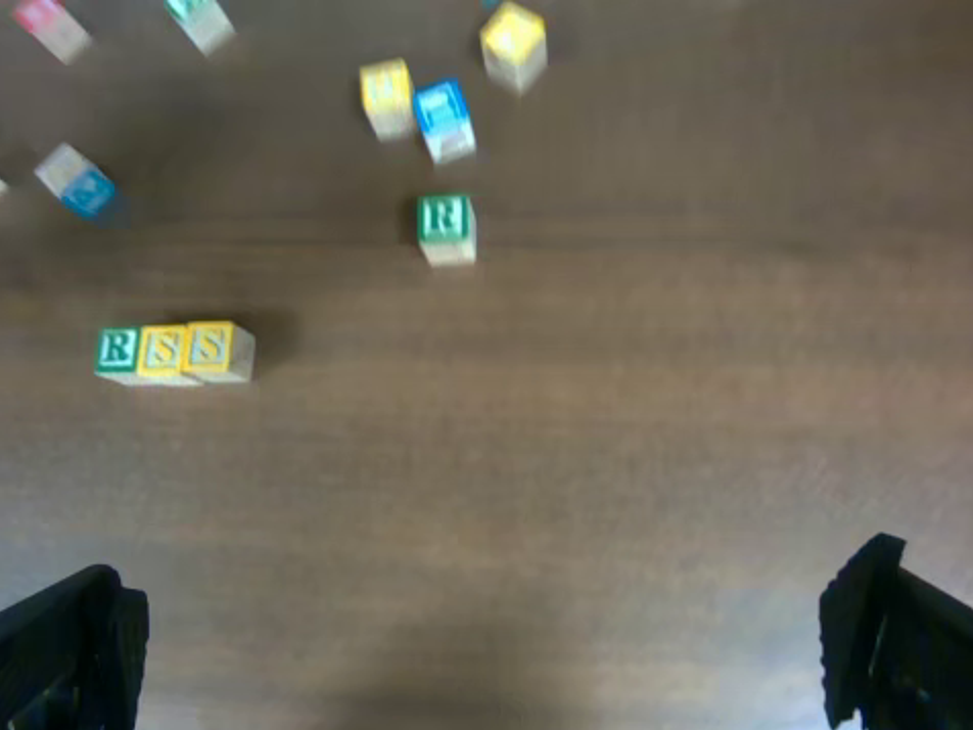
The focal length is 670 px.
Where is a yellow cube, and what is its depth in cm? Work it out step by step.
Position in the image: (160, 367)
Edge pixels: (167, 326), (167, 385)
Size in the image = 385 - 326 = 59 px
Physical size ≈ 3.6 cm
Distance from the camera = focal length · physical size / size in the image = 670 · 3.6 / 59 = 40.9 cm
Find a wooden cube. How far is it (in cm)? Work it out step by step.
Position in the image: (219, 358)
Edge pixels: (189, 351), (254, 351)
Size in the image = 254 - 189 = 65 px
Physical size ≈ 3.9 cm
Distance from the camera = focal length · physical size / size in the image = 670 · 3.9 / 65 = 40.2 cm
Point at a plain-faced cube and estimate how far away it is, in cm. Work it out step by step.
Position in the image: (446, 215)
Edge pixels: (446, 195), (446, 264)
Size in the image = 264 - 195 = 69 px
Physical size ≈ 4.2 cm
Distance from the camera = focal length · physical size / size in the image = 670 · 4.2 / 69 = 40.8 cm
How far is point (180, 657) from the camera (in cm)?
38.7
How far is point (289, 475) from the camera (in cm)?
40.3
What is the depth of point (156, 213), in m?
0.467
